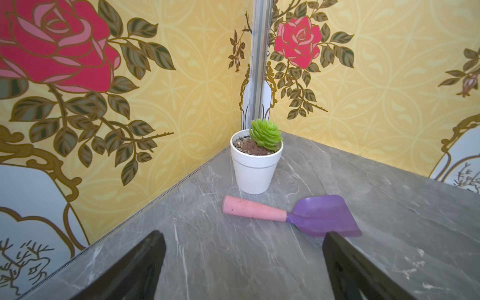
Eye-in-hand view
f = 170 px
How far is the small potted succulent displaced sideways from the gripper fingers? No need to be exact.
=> Right: 3 cm
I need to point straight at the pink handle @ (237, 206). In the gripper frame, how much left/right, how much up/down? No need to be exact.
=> Left: 1 cm, down: 10 cm
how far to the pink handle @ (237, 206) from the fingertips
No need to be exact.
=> 16 cm
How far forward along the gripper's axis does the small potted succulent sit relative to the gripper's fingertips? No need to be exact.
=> 19 cm
